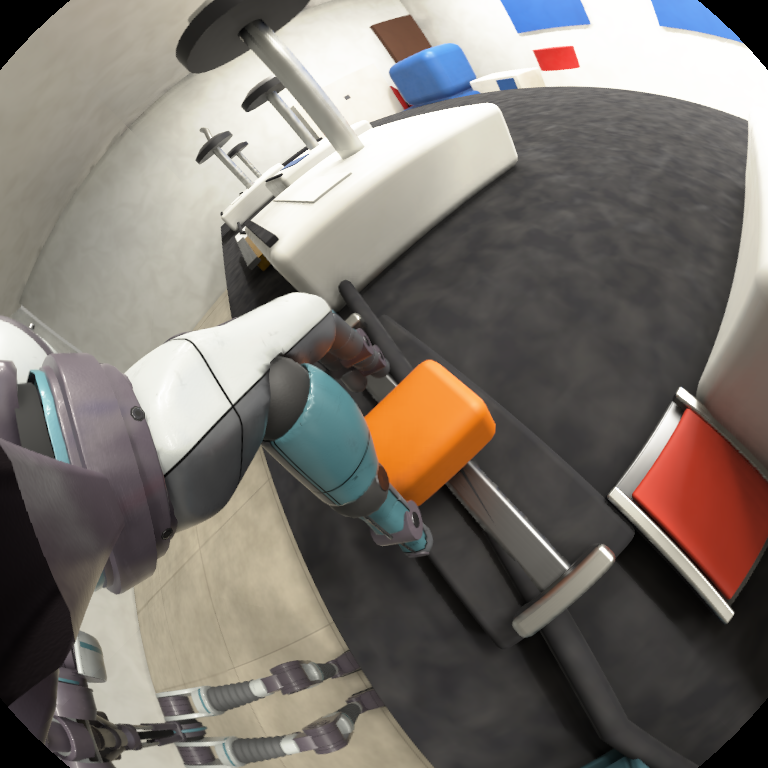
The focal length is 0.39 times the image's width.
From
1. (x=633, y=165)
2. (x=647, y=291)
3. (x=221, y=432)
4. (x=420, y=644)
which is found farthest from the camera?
(x=633, y=165)

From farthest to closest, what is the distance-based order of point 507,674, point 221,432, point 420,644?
point 420,644 → point 507,674 → point 221,432

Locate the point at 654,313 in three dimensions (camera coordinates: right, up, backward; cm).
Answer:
(28.1, 7.3, -21.4)

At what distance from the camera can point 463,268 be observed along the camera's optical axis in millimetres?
386

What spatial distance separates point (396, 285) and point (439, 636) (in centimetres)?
44.5

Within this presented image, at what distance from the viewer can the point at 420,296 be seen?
0.40 metres

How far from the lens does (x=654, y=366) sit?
0.20 m

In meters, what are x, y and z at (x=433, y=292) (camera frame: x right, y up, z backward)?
(0.068, 0.125, -0.392)

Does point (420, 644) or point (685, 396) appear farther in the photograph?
point (420, 644)

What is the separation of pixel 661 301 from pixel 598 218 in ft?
0.57

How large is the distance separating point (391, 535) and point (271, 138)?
5.16 m

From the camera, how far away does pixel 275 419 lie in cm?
9.0

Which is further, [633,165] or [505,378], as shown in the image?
[633,165]

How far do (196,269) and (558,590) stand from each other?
516.2 centimetres

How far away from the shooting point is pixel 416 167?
0.38 m

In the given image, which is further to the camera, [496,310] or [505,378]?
[496,310]

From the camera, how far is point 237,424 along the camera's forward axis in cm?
7.3

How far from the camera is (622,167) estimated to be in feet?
1.05

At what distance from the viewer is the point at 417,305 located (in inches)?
15.54

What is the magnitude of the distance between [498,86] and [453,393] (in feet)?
14.97

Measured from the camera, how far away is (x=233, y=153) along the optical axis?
2169mm

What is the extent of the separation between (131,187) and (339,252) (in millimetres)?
4906

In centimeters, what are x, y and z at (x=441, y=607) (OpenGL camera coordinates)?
(4.9, -18.9, -20.0)
